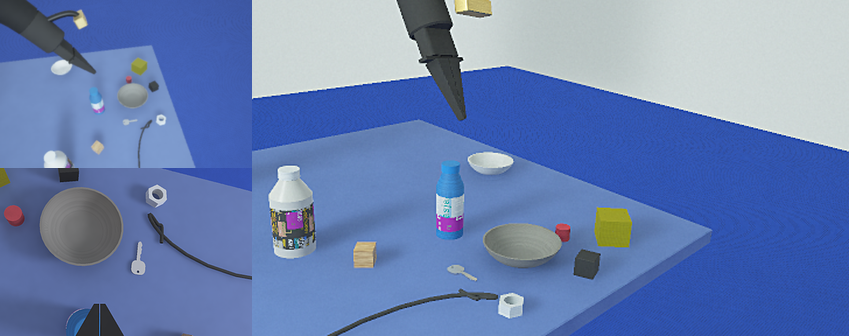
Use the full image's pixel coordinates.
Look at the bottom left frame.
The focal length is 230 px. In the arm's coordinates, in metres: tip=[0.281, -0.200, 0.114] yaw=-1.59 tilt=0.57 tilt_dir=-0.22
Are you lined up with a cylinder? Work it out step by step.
Cylinder: pixel (14, 215)
Going straight down, the gripper lands at: (86, 309)
Offset right in the picture ≈ -0.105 m
Offset up in the picture ≈ 0.136 m
Picture right, in the arm's axes = (cos(yaw), sin(yaw)) = (cos(-1.59), sin(-1.59)) = (-0.019, -1.000)
Picture up, in the arm's axes = (-sin(yaw), cos(yaw)) = (1.000, -0.019)
Move = offset right × picture right + offset up × picture up = -0.105 × (-0.019, -1.000) + 0.136 × (1.000, -0.019) = (0.138, 0.102) m
Goal = tip + move = (0.281, -0.200) + (0.138, 0.102) = (0.419, -0.098) m
Distance to move = √(0.138² + 0.102²) = 0.172 m
Lined up (within 0.02 m)? 0.172 ≥ 0.02, so no
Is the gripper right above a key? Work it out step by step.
Key: pixel (138, 262)
Going straight down, the gripper lands at: (86, 309)
Offset right in the picture ≈ 0.090 m
Offset up in the picture ≈ 0.074 m
Picture right, in the arm's axes = (cos(yaw), sin(yaw)) = (cos(-1.59), sin(-1.59)) = (-0.019, -1.000)
Picture up, in the arm's axes = (-sin(yaw), cos(yaw)) = (1.000, -0.019)
Move = offset right × picture right + offset up × picture up = 0.090 × (-0.019, -1.000) + 0.074 × (1.000, -0.019) = (0.072, -0.091) m
Goal = tip + move = (0.281, -0.200) + (0.072, -0.091) = (0.353, -0.291) m
Distance to move = √(0.072² + (-0.091)²) = 0.116 m
Lined up (within 0.02 m)? 0.116 ≥ 0.02, so no
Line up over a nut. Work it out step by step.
Nut: pixel (158, 192)
Going straight down, the gripper lands at: (86, 309)
Offset right in the picture ≈ 0.131 m
Offset up in the picture ≈ 0.202 m
Picture right, in the arm's axes = (cos(yaw), sin(yaw)) = (cos(-1.59), sin(-1.59)) = (-0.019, -1.000)
Picture up, in the arm's axes = (-sin(yaw), cos(yaw)) = (1.000, -0.019)
Move = offset right × picture right + offset up × picture up = 0.131 × (-0.019, -1.000) + 0.202 × (1.000, -0.019) = (0.200, -0.135) m
Goal = tip + move = (0.281, -0.200) + (0.200, -0.135) = (0.481, -0.335) m
Distance to move = √(0.200² + (-0.135)²) = 0.241 m
Lined up to begin with (within 0.02 m)? 0.241 ≥ 0.02, so no
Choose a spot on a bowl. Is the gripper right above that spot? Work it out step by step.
Bowl: pixel (81, 226)
Going straight down, the gripper lands at: (86, 309)
Offset right in the picture ≈ -0.004 m
Offset up in the picture ≈ 0.131 m
Picture right, in the arm's axes = (cos(yaw), sin(yaw)) = (cos(-1.59), sin(-1.59)) = (-0.019, -1.000)
Picture up, in the arm's axes = (-sin(yaw), cos(yaw)) = (1.000, -0.019)
Move = offset right × picture right + offset up × picture up = -0.004 × (-0.019, -1.000) + 0.131 × (1.000, -0.019) = (0.131, 0.002) m
Goal = tip + move = (0.281, -0.200) + (0.131, 0.002) = (0.412, -0.198) m
Distance to move = √(0.131² + 0.002²) = 0.131 m
Lined up (within 0.02 m)? 0.131 ≥ 0.02, so no
